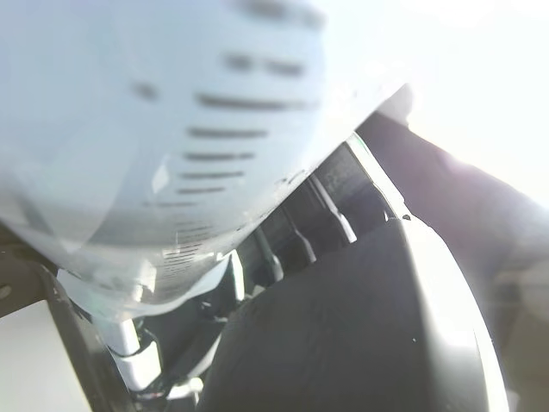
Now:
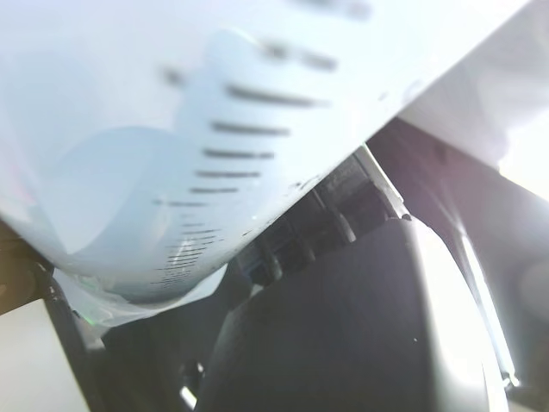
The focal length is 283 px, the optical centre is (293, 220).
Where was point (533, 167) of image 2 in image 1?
[434, 126]
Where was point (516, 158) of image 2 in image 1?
[419, 118]
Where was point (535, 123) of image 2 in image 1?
[427, 79]
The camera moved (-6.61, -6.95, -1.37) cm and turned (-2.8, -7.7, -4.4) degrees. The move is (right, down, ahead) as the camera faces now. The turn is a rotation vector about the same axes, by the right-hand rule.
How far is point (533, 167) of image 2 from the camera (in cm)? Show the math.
Same point in image 1: (434, 126)
Lens distortion: small
Without the rotation = (434, 126) rotated by (2.8, 7.7, 4.4) degrees = (497, 116)
Parallax in y = 116 - 167 = -51 px
Pixels from centre = 116 - 220 = -104 px
Depth = (focal length * move down - pixels from centre * move ahead) / parallax = (283 * (-6.95) - (-104) * (-1.37)) / (-51) = (-1966.85 - 142.48) / (-51) = -2109.33 / (-51) = 41.4 cm
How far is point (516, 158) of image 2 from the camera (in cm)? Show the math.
Same point in image 1: (419, 118)
Lens distortion: small
Without the rotation = (419, 118) rotated by (2.8, 7.7, 4.4) degrees = (480, 106)
Parallax in y = 106 - 158 = -52 px
Pixels from centre = 106 - 220 = -114 px
Depth = (focal length * move down - pixels from centre * move ahead) / parallax = (283 * (-6.95) - (-114) * (-1.37)) / (-52) = (-1966.85 - 156.18) / (-52) = -2123.03 / (-52) = 40.8 cm
